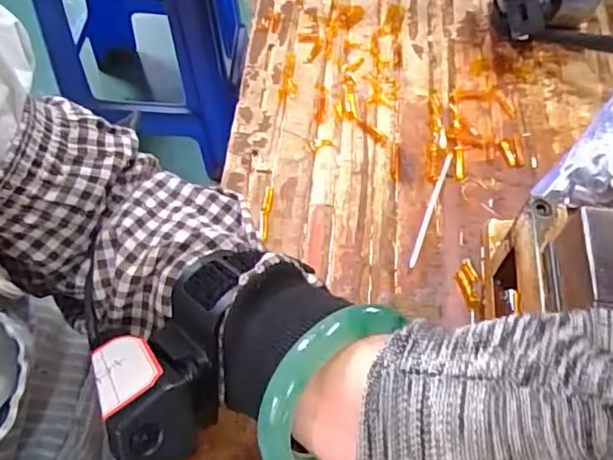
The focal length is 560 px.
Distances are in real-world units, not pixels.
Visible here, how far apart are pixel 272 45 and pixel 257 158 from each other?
0.129 metres

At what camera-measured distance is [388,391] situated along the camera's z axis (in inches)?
6.19

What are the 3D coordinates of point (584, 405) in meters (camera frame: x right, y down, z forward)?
(0.066, 0.041, 0.132)

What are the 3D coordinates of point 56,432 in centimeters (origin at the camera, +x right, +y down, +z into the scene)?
(-16.8, 13.6, 37.5)

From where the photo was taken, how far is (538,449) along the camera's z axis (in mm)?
136

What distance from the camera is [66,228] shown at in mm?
265

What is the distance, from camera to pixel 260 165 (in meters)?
0.421

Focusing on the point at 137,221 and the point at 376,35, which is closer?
the point at 137,221

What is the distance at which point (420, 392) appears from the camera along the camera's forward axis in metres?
0.155

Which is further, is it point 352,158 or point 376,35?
point 376,35

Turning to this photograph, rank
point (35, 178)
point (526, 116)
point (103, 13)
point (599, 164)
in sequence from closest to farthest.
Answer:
point (35, 178), point (599, 164), point (526, 116), point (103, 13)

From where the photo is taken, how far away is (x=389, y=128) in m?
0.450

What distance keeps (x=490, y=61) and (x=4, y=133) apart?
1.312 feet

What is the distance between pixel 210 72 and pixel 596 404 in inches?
44.86

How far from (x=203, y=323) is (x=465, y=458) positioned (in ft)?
0.396

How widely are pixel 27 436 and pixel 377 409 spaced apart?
295 mm

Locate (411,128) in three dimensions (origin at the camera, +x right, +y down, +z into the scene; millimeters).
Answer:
(85, -82, 449)

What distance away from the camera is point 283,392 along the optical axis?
17.5cm

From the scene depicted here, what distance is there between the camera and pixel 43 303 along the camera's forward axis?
0.384 meters

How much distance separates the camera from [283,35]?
0.501m

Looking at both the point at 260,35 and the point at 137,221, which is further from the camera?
the point at 260,35

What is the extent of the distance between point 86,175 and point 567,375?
21.8 cm

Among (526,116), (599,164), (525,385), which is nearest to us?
(525,385)
